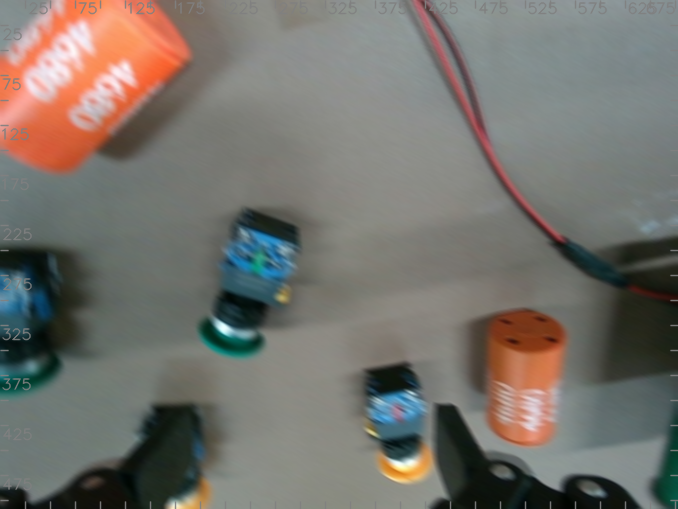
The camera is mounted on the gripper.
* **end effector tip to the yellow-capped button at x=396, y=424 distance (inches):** 5
